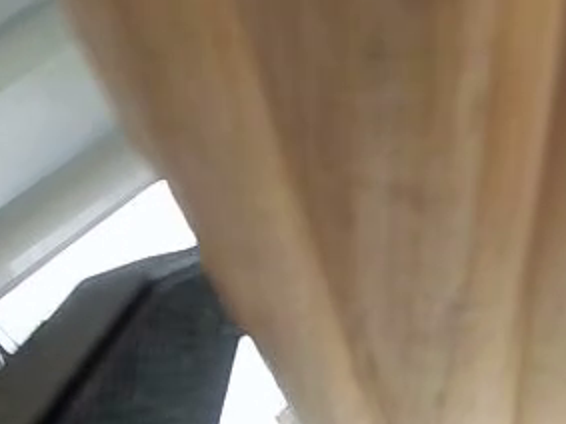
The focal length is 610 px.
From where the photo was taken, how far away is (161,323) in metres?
0.074

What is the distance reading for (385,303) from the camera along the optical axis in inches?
2.64

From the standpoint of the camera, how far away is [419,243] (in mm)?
59

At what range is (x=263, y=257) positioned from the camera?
0.066 meters

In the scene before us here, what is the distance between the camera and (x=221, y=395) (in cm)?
8.6

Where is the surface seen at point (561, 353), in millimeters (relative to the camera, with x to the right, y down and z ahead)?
(35, 18, 71)

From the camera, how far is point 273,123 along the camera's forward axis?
53 millimetres

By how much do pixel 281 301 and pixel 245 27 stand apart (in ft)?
0.108

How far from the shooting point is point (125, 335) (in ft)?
0.225

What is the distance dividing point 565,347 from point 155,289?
0.050 metres

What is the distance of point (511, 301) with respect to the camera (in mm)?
65

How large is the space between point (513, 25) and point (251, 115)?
0.88 inches

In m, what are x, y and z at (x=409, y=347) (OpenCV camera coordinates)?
(0.015, 0.016, 0.072)

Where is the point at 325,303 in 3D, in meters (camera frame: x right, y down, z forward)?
(0.005, 0.010, 0.069)

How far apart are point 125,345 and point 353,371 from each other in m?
0.027

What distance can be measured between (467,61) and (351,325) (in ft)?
0.121

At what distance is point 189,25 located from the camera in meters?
0.049
